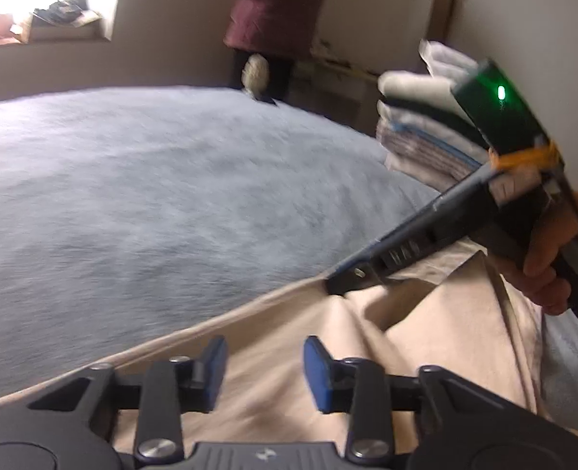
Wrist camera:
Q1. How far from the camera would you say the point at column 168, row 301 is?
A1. 7.9 inches

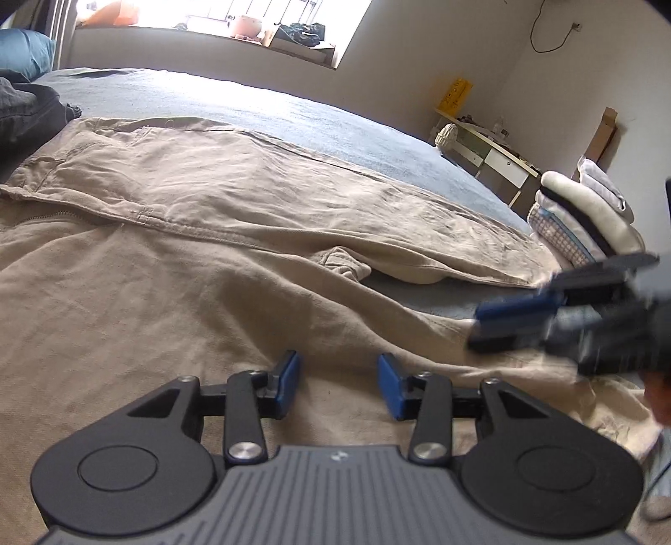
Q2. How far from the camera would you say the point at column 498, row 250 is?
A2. 17.4 inches

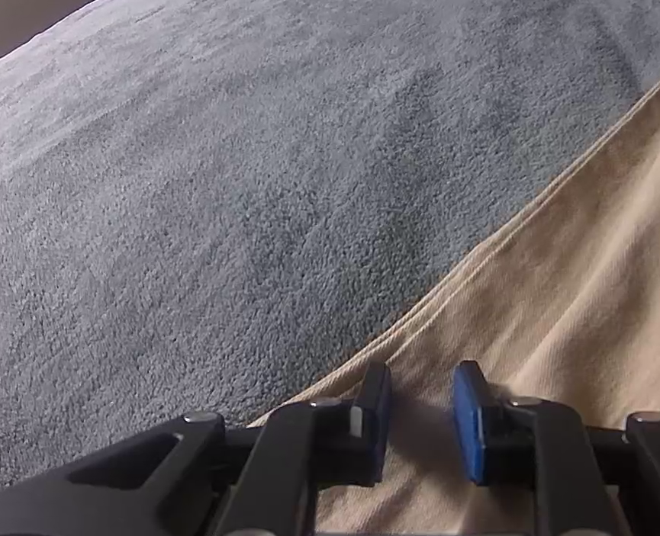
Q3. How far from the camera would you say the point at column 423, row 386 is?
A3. 5.8 inches

